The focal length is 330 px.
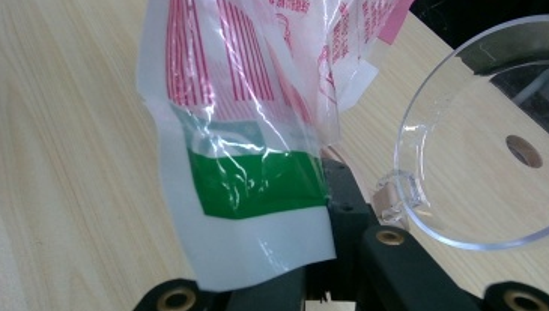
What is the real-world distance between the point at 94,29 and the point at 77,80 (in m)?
0.066

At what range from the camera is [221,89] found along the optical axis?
75 millimetres

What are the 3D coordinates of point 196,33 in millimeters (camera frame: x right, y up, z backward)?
(-18, 28, -75)

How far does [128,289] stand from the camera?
182 mm

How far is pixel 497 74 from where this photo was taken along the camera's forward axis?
127 mm

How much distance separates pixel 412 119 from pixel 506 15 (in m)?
1.702

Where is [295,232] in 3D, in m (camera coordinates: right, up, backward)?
(0.005, -0.017, -0.072)

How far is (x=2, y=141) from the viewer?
21.3cm

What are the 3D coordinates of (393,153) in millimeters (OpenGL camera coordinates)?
(114, 1, -308)

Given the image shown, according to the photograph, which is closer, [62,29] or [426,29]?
[62,29]

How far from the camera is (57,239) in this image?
18.8cm

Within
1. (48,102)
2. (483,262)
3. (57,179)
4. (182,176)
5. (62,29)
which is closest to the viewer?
(182,176)

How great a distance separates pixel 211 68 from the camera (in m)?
0.075

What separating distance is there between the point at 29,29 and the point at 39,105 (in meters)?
0.085

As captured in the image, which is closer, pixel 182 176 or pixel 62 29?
pixel 182 176

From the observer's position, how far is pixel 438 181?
0.138 m

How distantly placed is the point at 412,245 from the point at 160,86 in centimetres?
6.6

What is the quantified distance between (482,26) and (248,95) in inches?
71.61

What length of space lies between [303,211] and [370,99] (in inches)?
11.79

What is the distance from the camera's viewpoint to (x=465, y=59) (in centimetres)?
12.6

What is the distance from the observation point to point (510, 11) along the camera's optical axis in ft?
4.600

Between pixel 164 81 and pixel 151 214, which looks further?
pixel 151 214

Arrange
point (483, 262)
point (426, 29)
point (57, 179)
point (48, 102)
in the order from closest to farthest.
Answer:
1. point (57, 179)
2. point (48, 102)
3. point (483, 262)
4. point (426, 29)
